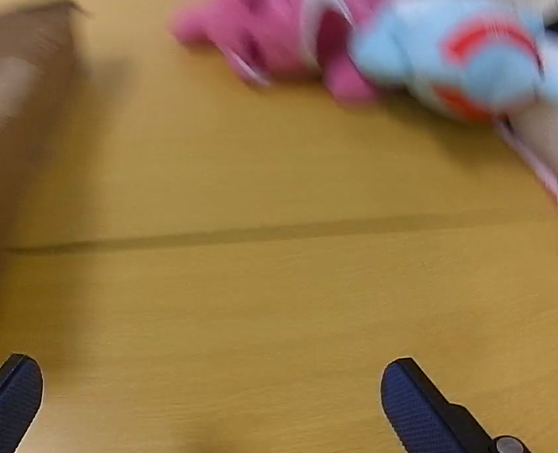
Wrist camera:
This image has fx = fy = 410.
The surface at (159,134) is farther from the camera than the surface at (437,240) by 4.0 cm.
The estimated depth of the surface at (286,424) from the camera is 16.4 cm.
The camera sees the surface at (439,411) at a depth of 8.3 cm.
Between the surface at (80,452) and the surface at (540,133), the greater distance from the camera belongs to the surface at (540,133).
